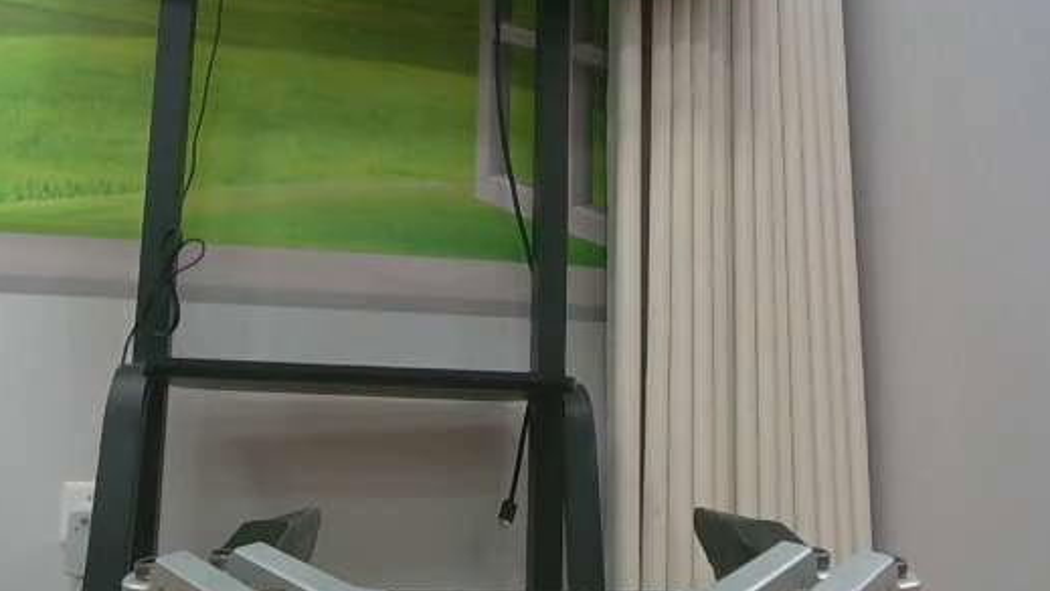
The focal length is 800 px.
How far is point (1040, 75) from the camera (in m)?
0.897
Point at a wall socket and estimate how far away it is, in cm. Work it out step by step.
Location: (77, 492)
Opposite edges: (72, 575), (78, 482)
Span in pixels = √((78 - 72)² + (575 - 482)²) = 93 px
Actual span ≈ 12.2 cm
Depth = focal length × actual span / span in pixels = 800 × 12.2 / 93 = 104.9 cm
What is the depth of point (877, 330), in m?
1.137
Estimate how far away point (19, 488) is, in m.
1.063
